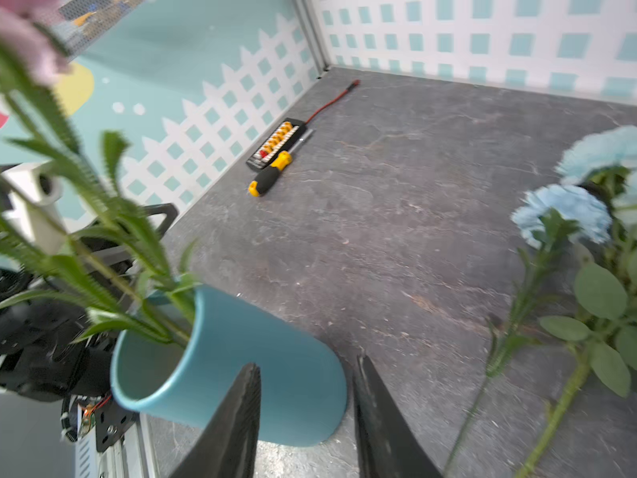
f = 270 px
jaw tips to the stem at [576, 381] forward along the gripper's pointing direction:
8.1cm
the blue vase at [170, 384] gripper-relative location:
6.7cm to the left, 3.7cm down, 2.6cm forward
the stem at [576, 381] left-right offset relative to the gripper:
21.9cm to the right
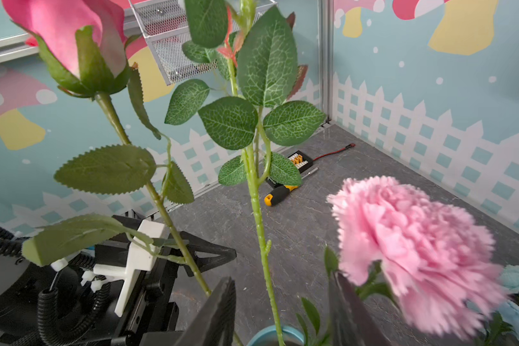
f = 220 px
jaw tips to the green stem at [247, 153] forward along the gripper's pointing direction:
7.4cm
the pink carnation at [427, 242] gripper-relative location:
5.5cm to the right, 2.9cm up, 0.1cm back
the pink rose at [52, 9] left-right offset relative to the gripper:
11.4cm to the left
